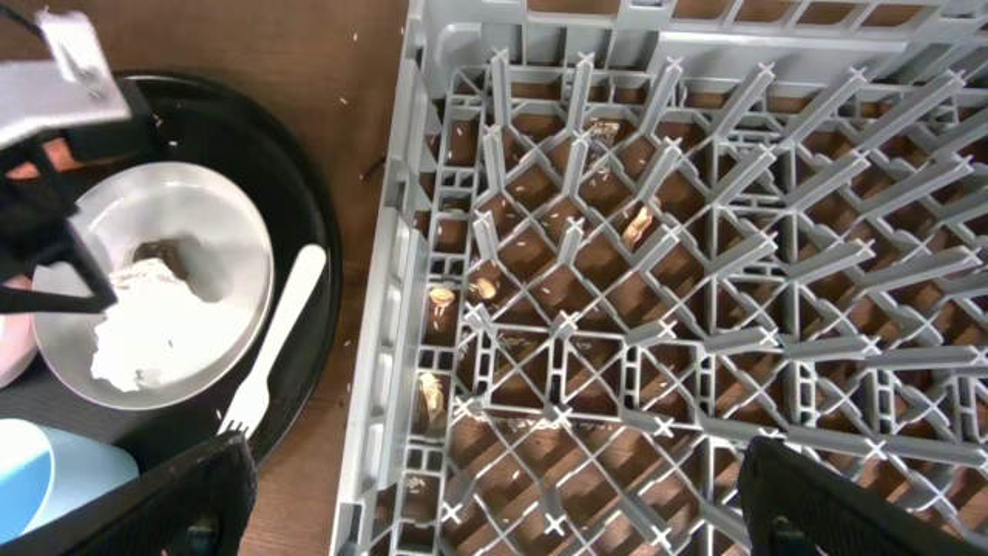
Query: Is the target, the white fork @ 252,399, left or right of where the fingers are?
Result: left
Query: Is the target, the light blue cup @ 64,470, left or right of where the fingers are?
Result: left
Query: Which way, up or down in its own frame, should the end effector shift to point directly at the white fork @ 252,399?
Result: down
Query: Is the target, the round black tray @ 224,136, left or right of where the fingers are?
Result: left
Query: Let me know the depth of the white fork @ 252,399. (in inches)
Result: 14.0
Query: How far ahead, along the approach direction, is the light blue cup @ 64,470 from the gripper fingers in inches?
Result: 5.5
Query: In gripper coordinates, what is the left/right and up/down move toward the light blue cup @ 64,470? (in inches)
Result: 9.6 to the left, 5.8 down
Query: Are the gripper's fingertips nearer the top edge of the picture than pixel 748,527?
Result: yes
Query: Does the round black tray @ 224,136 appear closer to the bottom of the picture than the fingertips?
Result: no
